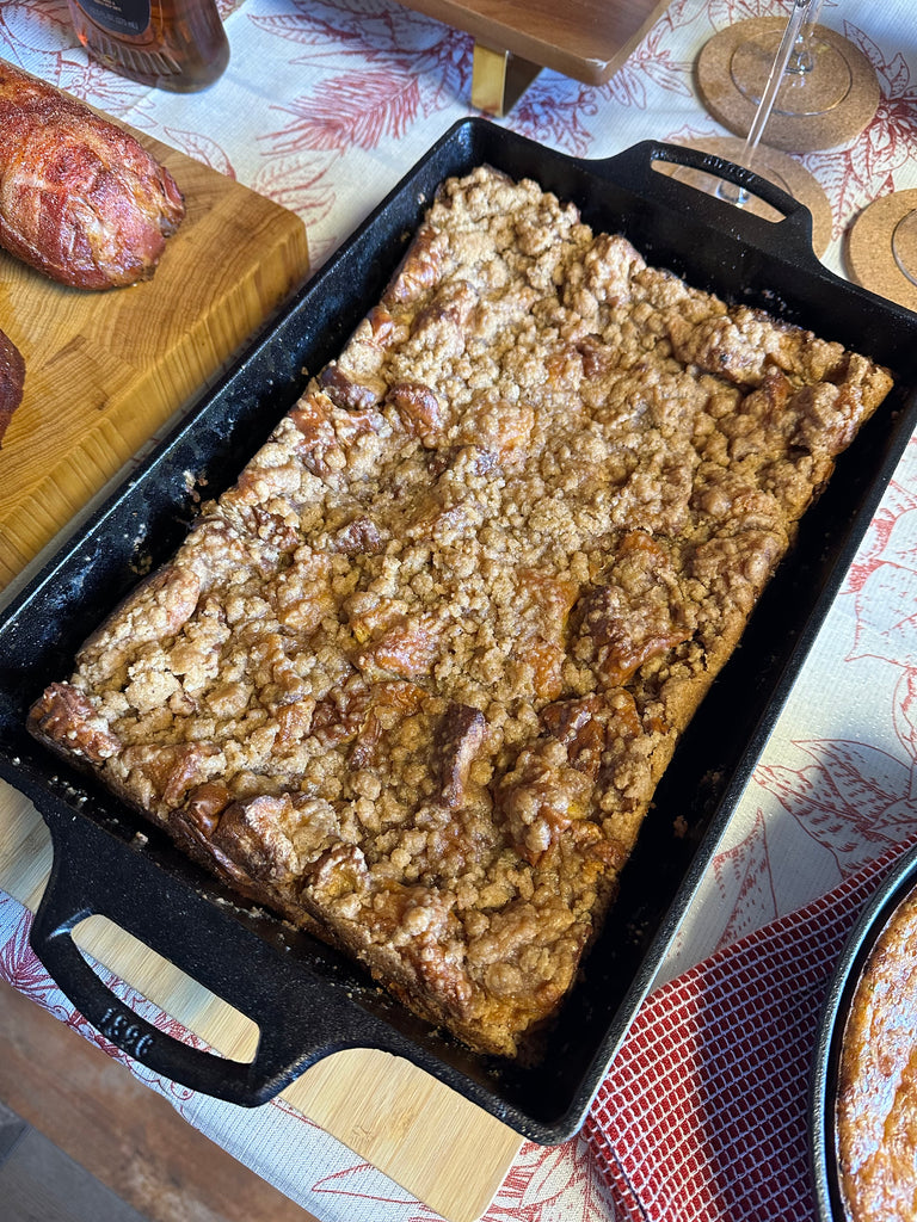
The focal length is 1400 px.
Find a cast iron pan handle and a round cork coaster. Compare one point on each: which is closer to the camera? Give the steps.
Cast iron pan handle: at (201, 961), depth ≈ 47.9 cm
Round cork coaster: at (800, 96), depth ≈ 76.6 cm
Comparison: 47.9 < 76.6
Answer: cast iron pan handle
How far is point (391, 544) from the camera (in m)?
0.56
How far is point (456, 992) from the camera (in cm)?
48.5
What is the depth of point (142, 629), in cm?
54.1
